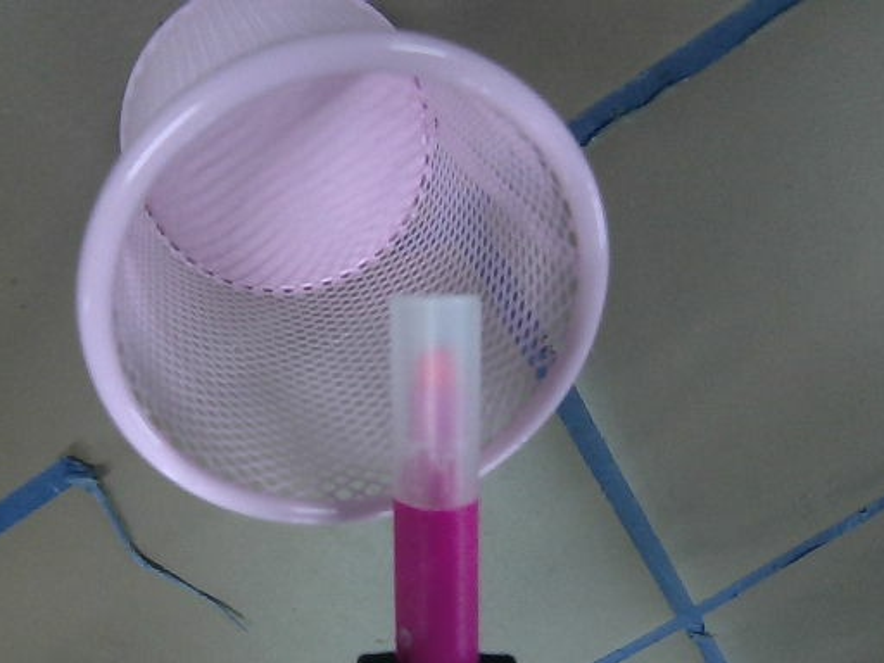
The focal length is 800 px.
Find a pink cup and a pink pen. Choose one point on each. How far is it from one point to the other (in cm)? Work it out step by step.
Pink cup: pixel (216, 389), depth ≈ 17.0 cm
Pink pen: pixel (439, 551), depth ≈ 14.2 cm
Difference across the image ≈ 5.4 cm
Depth difference = 17.0 - 14.2 = 2.8 cm
Straight-line distance = sqrt(difference across the image^2 + depth difference^2) = sqrt(5.4^2 + 2.8^2) = 6.1 cm
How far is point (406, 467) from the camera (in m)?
0.14
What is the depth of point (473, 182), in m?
0.18
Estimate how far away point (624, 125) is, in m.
0.23
